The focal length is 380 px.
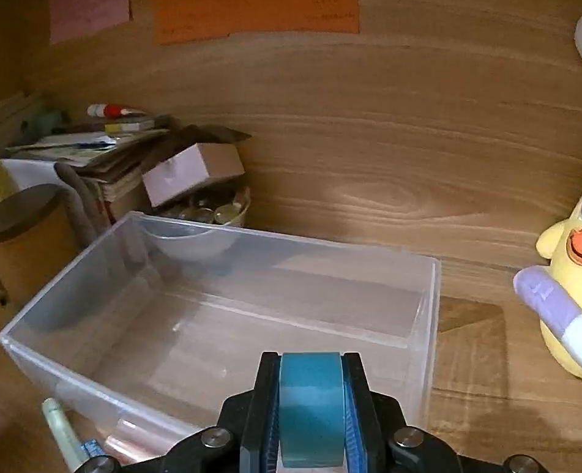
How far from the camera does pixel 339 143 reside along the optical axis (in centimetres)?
33.7

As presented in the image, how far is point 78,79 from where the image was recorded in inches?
15.41

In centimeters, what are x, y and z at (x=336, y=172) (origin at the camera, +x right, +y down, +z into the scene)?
(4.3, -6.1, 35.3)

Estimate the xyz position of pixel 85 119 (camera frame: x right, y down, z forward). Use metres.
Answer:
(-0.262, -0.155, 0.416)

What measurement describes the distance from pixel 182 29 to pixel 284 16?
0.108 metres

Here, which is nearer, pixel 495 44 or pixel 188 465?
pixel 188 465

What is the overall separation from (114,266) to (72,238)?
2.26 inches

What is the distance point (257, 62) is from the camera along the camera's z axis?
12.67 inches

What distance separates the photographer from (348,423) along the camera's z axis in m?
0.085

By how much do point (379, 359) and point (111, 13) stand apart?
17.31 inches

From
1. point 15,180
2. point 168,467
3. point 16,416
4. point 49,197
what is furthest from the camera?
point 15,180

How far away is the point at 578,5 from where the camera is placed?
0.189m

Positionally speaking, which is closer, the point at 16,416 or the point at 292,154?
the point at 16,416

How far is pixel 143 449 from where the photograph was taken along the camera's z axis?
0.193 metres

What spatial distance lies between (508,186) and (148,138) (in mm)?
334

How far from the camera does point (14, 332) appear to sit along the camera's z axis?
195mm

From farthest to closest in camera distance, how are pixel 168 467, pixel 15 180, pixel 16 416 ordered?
pixel 15 180 > pixel 16 416 > pixel 168 467

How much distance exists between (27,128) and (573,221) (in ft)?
1.927

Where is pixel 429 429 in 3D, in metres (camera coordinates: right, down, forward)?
(0.088, 0.121, 0.206)

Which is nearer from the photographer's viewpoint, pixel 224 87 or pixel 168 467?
pixel 168 467

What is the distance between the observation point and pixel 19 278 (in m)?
0.263

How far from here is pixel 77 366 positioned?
24.9 cm

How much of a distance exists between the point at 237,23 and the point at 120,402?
315 mm
